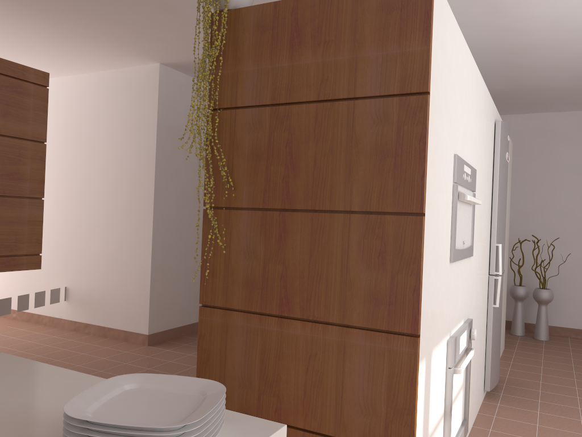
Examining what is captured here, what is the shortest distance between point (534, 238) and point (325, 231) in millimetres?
4750

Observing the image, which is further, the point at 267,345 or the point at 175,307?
the point at 175,307

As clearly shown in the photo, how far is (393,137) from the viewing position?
5.60 ft

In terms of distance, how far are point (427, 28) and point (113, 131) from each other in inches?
146

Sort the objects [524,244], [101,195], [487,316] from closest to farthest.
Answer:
[487,316] < [101,195] < [524,244]

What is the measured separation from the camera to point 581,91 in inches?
189

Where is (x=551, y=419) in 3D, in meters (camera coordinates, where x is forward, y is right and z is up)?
(3.11, 1.61, -1.24)

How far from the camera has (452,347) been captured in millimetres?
2112

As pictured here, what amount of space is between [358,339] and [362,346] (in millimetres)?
28

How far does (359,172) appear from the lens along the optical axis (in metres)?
1.76

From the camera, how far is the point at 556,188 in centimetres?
566

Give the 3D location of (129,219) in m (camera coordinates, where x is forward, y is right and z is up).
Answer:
(4.58, -1.46, -0.01)

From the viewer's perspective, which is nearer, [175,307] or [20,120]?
[20,120]

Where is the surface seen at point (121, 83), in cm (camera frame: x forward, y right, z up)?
(466, -156, 124)

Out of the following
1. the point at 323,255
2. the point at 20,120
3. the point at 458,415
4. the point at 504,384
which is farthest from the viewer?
the point at 504,384

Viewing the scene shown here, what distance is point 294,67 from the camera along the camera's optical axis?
6.19 feet

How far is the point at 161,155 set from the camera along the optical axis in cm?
451

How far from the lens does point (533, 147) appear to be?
5.78 metres

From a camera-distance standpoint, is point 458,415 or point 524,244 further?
point 524,244

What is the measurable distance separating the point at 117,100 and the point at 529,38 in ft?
11.4

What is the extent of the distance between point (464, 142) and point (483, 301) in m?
1.33

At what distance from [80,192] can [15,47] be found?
4.53 ft

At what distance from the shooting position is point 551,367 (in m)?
4.30
